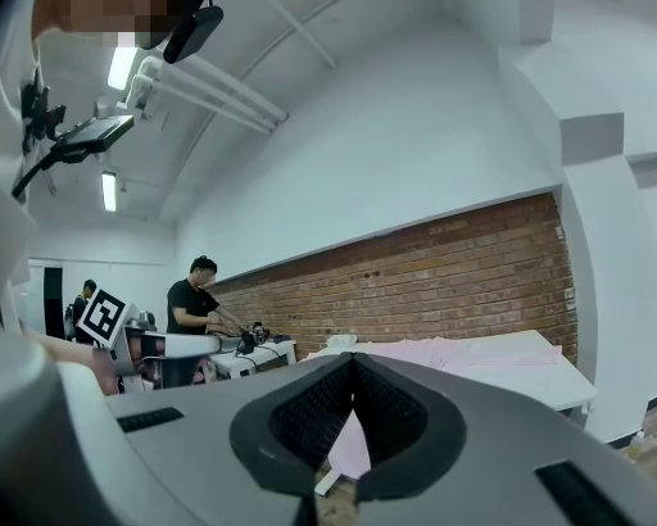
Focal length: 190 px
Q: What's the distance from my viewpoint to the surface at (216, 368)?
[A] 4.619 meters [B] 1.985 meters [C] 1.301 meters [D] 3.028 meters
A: [C] 1.301 meters
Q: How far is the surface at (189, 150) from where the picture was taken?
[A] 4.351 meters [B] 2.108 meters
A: [B] 2.108 meters
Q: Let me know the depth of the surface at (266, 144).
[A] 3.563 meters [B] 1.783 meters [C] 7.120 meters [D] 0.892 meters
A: [B] 1.783 meters
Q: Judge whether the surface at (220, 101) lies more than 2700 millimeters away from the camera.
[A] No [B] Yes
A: [A] No
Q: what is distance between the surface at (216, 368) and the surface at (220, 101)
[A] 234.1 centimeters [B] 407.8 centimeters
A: [A] 234.1 centimeters
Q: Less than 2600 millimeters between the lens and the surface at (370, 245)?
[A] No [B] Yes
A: [B] Yes
